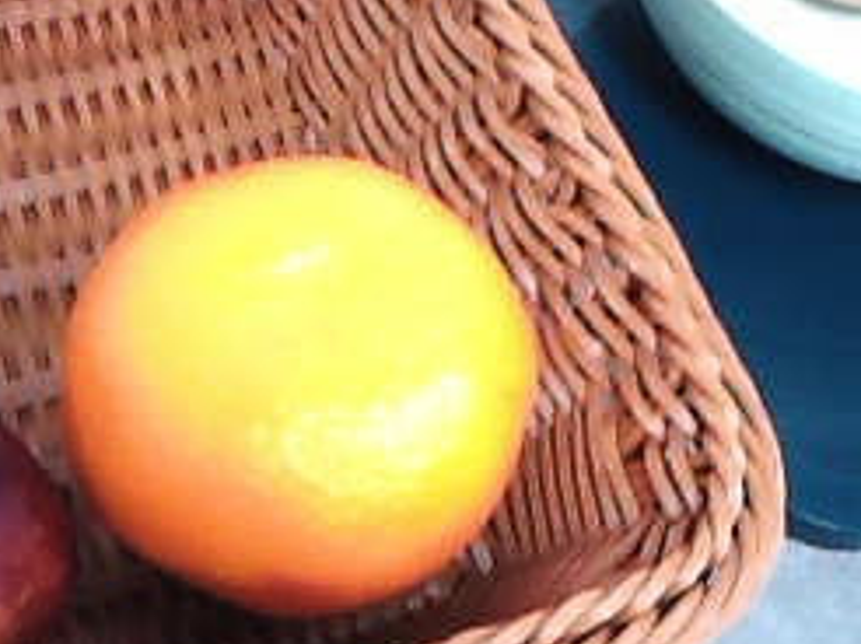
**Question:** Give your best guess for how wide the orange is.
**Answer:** 7.4 centimetres

